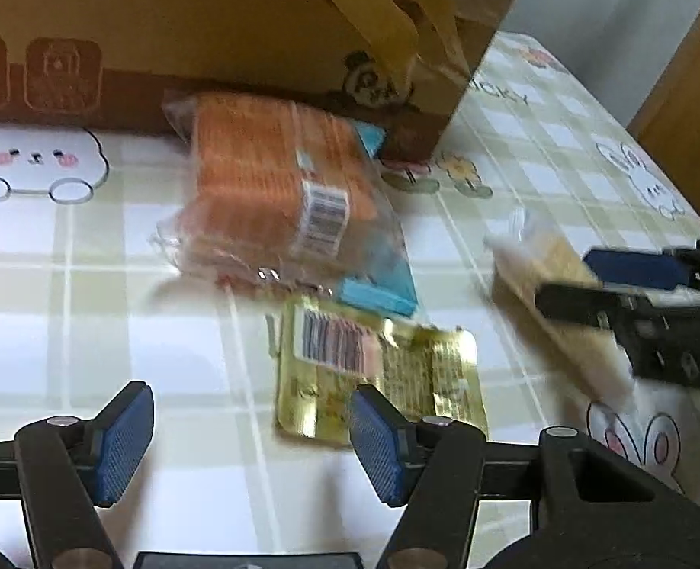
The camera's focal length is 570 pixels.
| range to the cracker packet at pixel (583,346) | 0.259 m |
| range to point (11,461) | 0.085 m |
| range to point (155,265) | 0.220 m |
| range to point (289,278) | 0.218 m |
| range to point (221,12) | 0.223 m |
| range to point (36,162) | 0.230 m |
